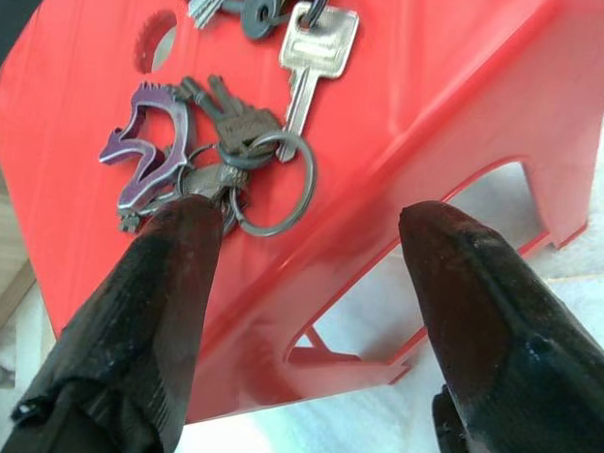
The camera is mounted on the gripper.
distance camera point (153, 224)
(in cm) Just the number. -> 7.9
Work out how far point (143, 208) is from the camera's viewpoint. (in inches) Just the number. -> 6.0
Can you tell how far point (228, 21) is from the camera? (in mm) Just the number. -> 160
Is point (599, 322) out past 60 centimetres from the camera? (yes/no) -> No
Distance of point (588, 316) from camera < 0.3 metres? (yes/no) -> No
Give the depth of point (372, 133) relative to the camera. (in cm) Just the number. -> 11.9
